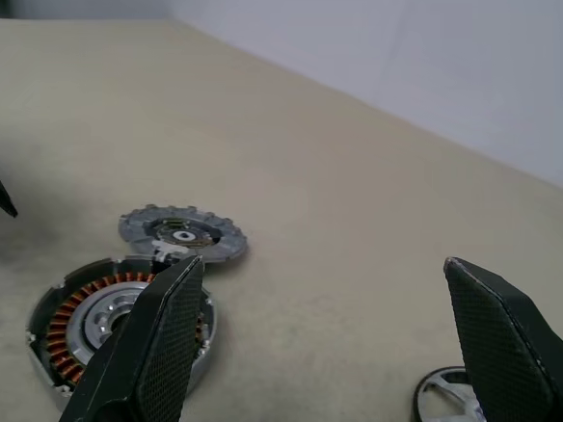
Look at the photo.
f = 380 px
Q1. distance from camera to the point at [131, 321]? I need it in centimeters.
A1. About 7.3 centimeters

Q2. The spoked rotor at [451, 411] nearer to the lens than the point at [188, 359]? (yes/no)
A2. No

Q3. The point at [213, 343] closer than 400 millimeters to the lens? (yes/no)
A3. Yes

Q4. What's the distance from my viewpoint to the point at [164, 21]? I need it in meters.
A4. About 0.879 meters

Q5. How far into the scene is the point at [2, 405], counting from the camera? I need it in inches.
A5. About 6.3 inches

